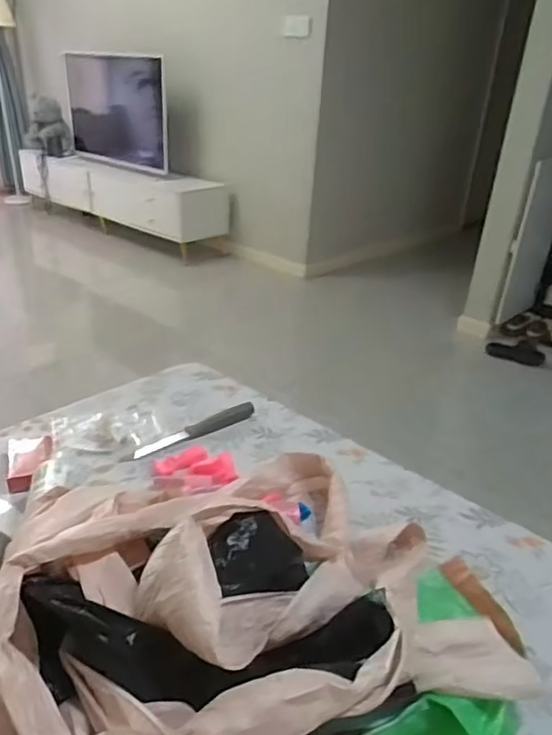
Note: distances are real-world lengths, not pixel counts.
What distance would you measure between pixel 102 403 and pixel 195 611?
1.747 feet

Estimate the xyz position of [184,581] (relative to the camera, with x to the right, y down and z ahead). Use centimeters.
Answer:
(-6.7, 15.8, 43.7)

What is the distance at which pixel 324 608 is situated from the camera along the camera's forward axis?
531 mm

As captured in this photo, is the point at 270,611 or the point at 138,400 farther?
the point at 138,400

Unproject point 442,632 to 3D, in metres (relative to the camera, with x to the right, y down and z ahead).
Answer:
(0.154, 0.247, 0.555)

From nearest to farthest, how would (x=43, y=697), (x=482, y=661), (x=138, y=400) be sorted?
(x=43, y=697) < (x=482, y=661) < (x=138, y=400)

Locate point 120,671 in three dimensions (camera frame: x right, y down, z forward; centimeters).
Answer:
(-11.3, 22.1, 42.0)

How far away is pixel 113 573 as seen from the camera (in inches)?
19.69

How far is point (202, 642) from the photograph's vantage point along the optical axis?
1.349ft

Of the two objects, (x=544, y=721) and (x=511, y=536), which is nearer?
(x=544, y=721)

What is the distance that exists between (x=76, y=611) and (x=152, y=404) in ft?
1.762

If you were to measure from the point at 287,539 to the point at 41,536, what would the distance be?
0.725 ft

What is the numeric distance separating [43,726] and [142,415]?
21.72 inches

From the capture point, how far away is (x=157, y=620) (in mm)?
442

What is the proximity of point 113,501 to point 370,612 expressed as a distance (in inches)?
9.97

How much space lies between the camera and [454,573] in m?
0.634

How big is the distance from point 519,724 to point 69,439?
0.627 m

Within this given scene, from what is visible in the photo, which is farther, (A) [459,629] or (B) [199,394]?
(B) [199,394]

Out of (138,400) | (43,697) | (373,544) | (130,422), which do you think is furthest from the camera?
(138,400)

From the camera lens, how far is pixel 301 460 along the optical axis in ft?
2.455

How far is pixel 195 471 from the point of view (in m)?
0.768

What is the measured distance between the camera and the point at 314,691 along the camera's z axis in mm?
412

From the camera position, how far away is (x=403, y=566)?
607mm
